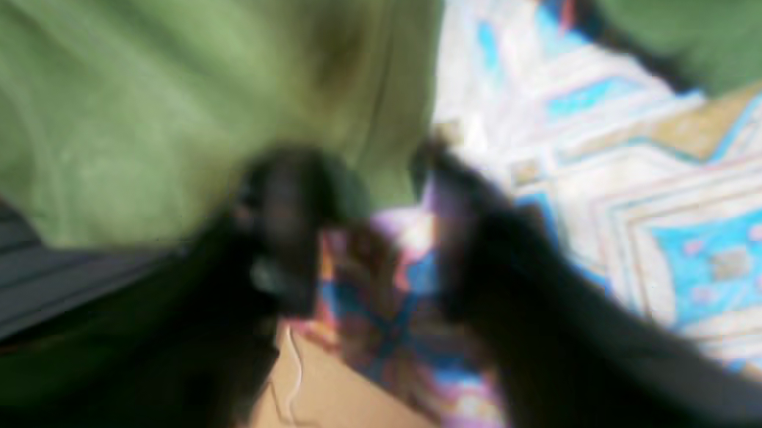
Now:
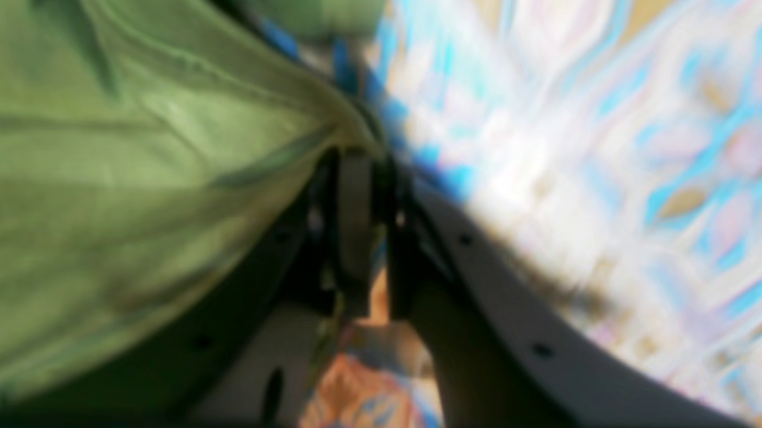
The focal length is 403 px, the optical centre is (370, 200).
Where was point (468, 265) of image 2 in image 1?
on the gripper
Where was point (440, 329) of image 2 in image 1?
on the gripper
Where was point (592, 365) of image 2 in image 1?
on the gripper
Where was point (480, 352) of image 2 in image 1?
on the gripper
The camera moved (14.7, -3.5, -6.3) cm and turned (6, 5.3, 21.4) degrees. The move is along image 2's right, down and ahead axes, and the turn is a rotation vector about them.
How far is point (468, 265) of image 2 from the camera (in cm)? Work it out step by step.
In image 1: it moves with the camera, so can't triangulate
Depth by eye ≈ 7.5 cm
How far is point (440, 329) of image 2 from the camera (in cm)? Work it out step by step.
In image 1: it moves with the camera, so can't triangulate
Depth by eye ≈ 8.1 cm
